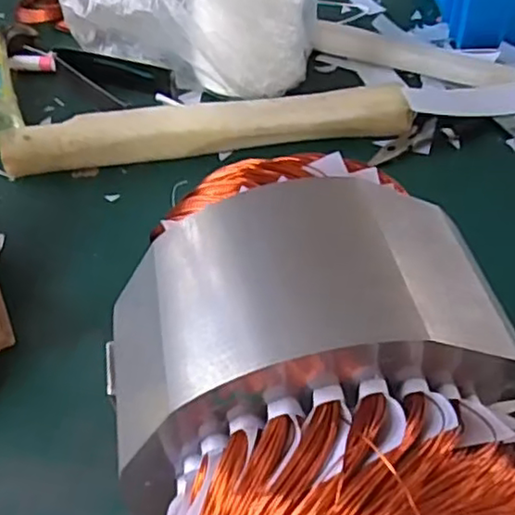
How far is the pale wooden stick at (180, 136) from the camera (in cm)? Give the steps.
Endpoints: (0, 152), (408, 105)
Physical size ≈ 34.0 cm
Apparent size = √((408 - 0)² + (152 - 105)²) = 411 px
Focal length ≈ 640 px
Distance = focal length × physical size / apparent size = 640 × 34.0 / 411 = 52.9 cm
